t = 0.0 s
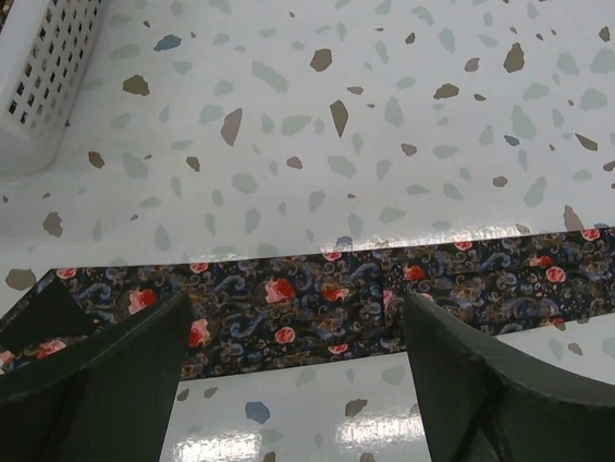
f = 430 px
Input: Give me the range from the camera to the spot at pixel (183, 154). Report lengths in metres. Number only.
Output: 0.288
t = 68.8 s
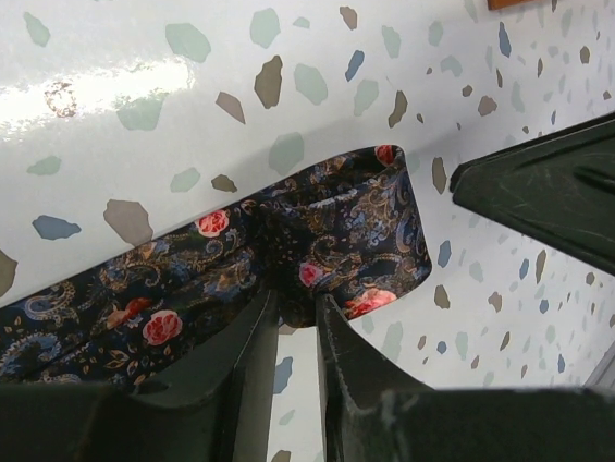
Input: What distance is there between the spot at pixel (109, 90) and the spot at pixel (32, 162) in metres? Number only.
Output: 0.031
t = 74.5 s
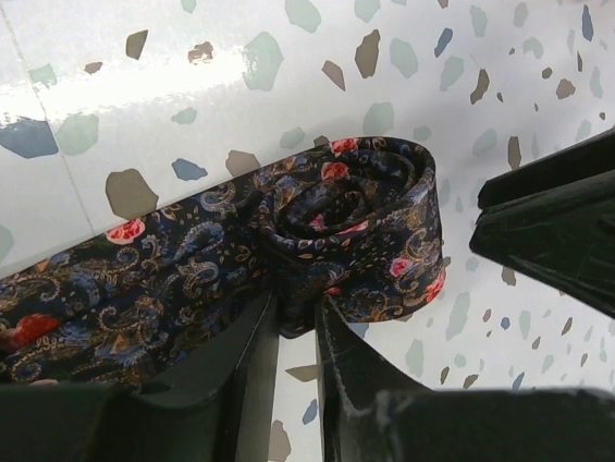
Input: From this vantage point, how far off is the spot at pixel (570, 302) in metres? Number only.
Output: 0.295
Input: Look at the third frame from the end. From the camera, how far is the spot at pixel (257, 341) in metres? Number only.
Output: 0.261
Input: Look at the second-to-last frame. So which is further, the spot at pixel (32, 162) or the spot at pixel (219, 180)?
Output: spot at pixel (219, 180)
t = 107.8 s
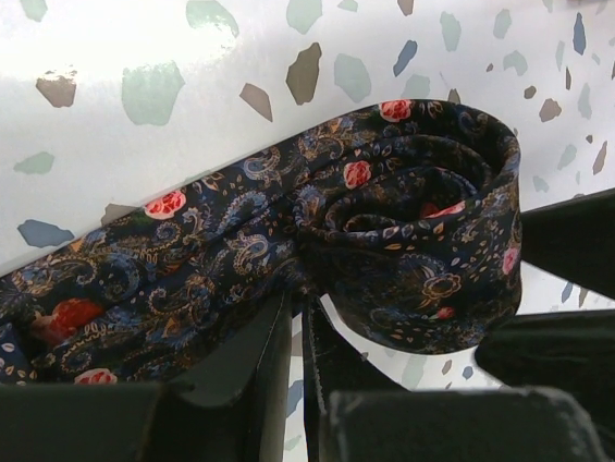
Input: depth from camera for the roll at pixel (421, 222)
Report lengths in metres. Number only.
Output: 0.102
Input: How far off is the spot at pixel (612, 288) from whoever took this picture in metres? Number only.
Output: 0.143
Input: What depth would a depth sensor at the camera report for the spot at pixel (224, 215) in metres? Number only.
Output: 0.130
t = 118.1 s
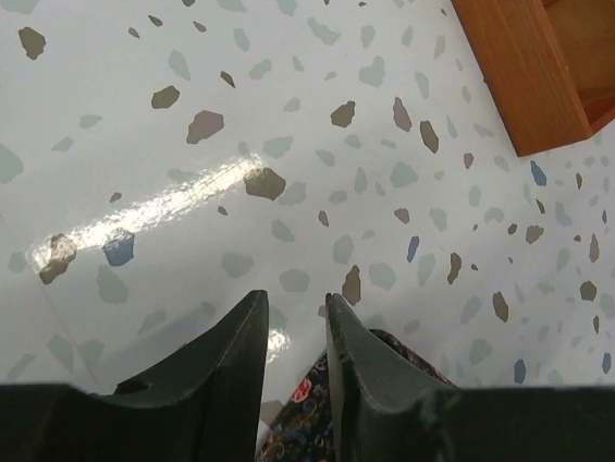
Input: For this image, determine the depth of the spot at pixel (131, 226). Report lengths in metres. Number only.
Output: 0.179
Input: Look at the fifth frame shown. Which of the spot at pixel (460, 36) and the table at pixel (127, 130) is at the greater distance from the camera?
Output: spot at pixel (460, 36)
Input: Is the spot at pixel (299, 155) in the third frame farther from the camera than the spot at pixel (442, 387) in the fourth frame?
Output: No.
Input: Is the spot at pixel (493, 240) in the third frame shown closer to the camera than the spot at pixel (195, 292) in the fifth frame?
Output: Yes.
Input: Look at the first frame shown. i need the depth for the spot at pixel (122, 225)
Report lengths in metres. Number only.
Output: 0.279
